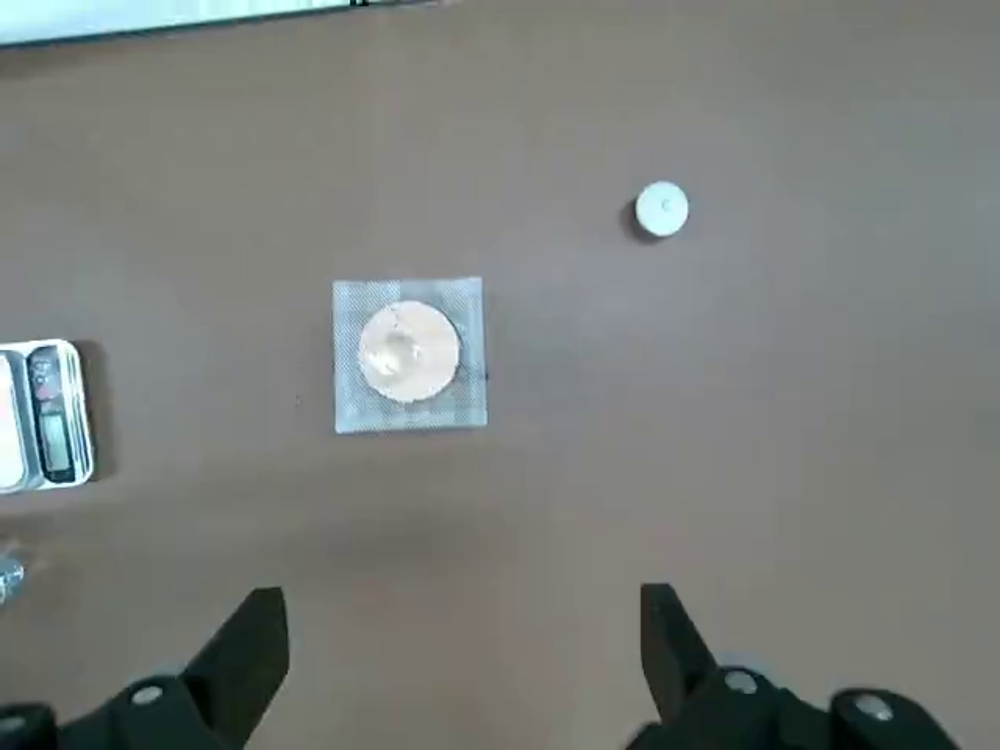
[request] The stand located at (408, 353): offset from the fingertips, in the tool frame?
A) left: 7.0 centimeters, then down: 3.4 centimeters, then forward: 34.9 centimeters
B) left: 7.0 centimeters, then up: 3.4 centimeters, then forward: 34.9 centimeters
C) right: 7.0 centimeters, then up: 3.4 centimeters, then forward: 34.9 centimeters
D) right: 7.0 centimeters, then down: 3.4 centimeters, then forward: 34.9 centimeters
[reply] B
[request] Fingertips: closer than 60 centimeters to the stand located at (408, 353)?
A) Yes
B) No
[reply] A
